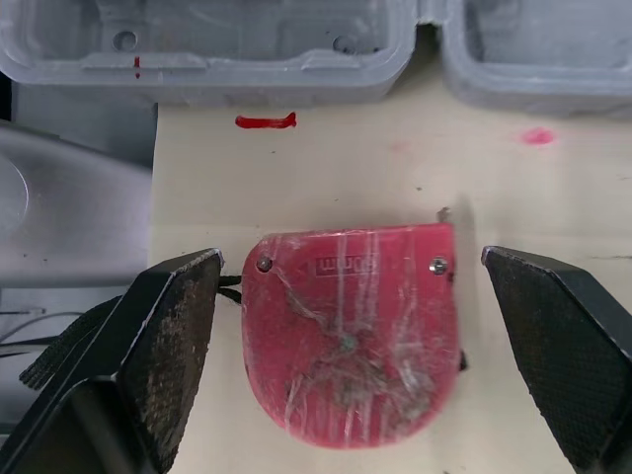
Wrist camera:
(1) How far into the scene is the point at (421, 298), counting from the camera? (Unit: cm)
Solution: 9.7 cm
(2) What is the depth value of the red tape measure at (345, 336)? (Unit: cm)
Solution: 9.2 cm
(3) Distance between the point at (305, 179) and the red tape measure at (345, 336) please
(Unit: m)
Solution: 0.051 m
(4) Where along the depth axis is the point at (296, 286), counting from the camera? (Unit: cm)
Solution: 9.7 cm
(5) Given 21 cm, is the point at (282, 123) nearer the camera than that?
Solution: Yes
